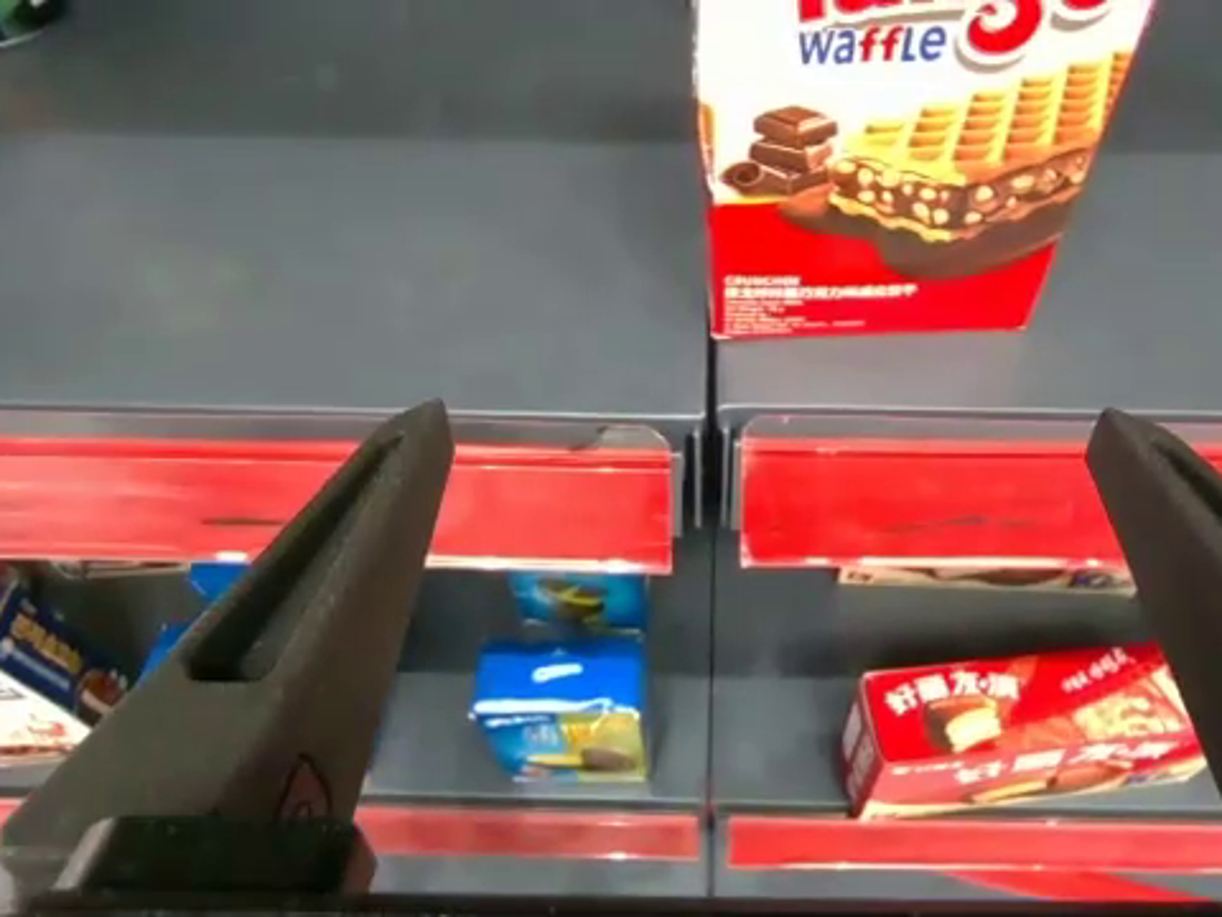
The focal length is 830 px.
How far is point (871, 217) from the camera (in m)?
0.216
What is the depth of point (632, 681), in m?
0.478
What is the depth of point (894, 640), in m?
0.627
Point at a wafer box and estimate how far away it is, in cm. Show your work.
Location: (912, 154)
Opposite edges: (703, 169), (1090, 169)
Size in pixels = 1090 - 703 = 387 px
Physical size ≈ 9.7 cm
Depth = focal length · physical size / size in pixels = 830 · 9.7 / 387 = 20.8 cm
